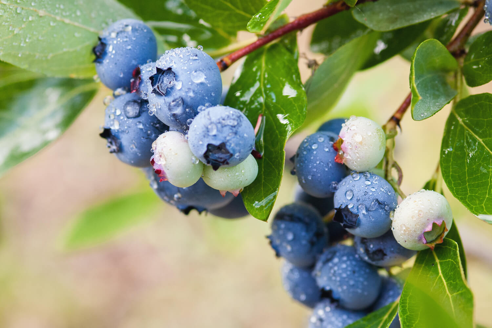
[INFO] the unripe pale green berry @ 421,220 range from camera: 11.4cm
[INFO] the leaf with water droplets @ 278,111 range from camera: 12.6cm
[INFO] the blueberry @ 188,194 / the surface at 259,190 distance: 2.1cm
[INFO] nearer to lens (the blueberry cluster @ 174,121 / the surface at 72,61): The blueberry cluster @ 174,121
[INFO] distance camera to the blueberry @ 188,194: 13.5cm
